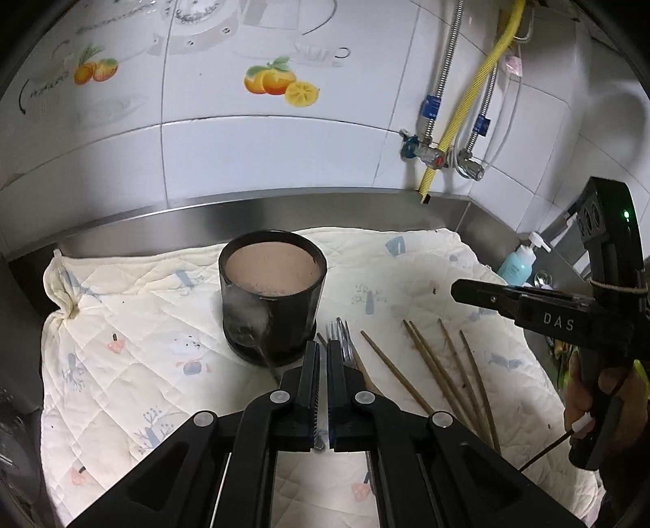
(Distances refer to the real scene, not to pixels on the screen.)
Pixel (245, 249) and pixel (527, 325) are 26.0 cm apart.
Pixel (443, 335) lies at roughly 34.5 cm from the camera.
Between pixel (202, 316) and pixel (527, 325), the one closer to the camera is pixel (527, 325).
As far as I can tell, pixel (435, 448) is 5.6 cm from the camera.
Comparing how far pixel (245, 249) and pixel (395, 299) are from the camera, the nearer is pixel (245, 249).
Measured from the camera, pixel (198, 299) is 31.1 cm away.
